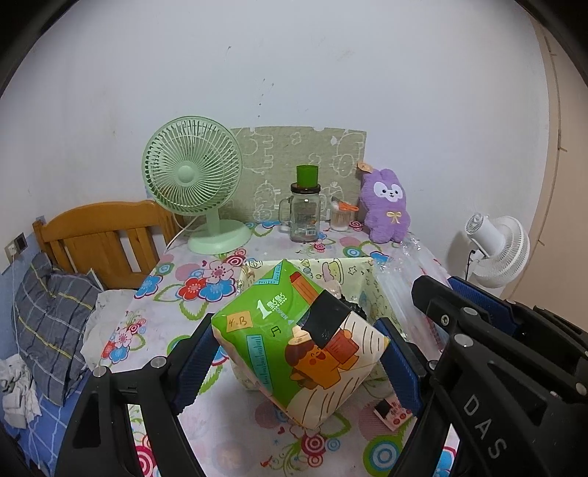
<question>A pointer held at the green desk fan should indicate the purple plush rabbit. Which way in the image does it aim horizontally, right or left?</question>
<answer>right</answer>
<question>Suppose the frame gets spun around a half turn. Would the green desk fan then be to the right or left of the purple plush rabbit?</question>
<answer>right</answer>
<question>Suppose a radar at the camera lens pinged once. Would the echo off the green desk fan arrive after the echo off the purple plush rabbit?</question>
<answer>no</answer>
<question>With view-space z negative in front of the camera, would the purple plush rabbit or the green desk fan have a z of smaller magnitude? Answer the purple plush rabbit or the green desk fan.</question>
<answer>the green desk fan</answer>
